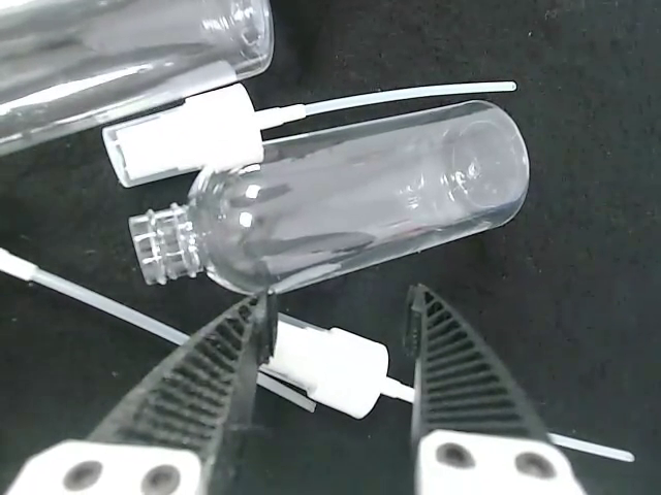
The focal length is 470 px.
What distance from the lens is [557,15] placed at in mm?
194

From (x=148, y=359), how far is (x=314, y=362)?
0.158 feet

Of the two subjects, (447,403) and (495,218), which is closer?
(447,403)

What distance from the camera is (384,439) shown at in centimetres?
15.3

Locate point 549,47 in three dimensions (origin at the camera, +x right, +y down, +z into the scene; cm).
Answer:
(9.1, -7.9, 19.2)

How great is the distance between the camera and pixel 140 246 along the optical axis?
0.120m

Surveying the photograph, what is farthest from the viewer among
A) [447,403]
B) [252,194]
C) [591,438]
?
[591,438]

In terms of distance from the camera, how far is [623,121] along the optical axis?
0.651 feet

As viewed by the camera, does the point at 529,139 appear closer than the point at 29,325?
No

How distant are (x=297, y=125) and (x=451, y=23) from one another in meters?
0.076

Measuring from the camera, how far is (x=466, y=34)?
0.182 m

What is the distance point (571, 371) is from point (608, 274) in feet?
0.139

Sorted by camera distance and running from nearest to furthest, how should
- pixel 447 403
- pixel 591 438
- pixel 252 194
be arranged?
pixel 447 403
pixel 252 194
pixel 591 438

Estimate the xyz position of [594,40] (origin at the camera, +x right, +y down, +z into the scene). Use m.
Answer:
(0.114, -0.085, 0.199)

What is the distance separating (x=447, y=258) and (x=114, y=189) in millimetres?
112

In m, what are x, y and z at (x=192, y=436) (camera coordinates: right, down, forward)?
(-0.023, 0.034, 0.083)

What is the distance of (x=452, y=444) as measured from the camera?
0.078m

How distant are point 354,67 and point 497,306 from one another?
0.329 ft

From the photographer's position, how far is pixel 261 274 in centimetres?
12.0

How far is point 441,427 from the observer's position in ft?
0.274

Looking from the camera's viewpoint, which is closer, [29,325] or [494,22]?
[29,325]

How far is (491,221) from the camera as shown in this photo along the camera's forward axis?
0.463 ft

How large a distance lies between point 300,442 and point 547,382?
0.309ft
